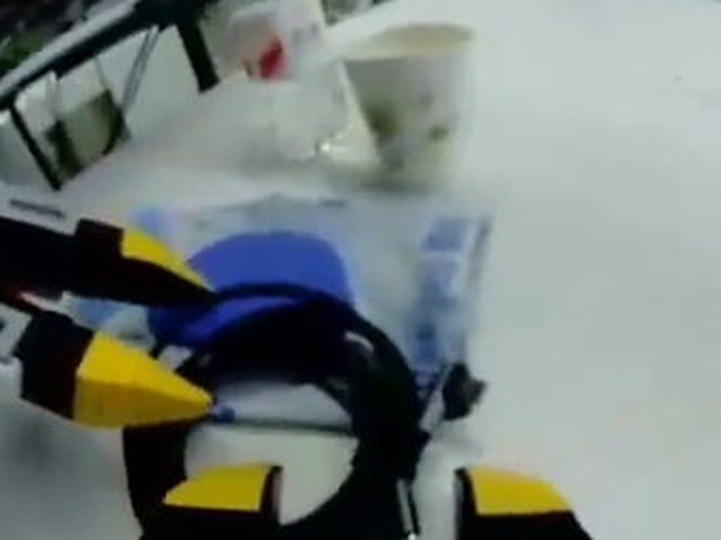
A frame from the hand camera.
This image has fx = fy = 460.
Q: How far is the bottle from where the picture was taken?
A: 25.1 cm
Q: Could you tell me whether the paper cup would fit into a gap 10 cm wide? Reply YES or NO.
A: YES
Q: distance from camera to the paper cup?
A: 20.4 cm
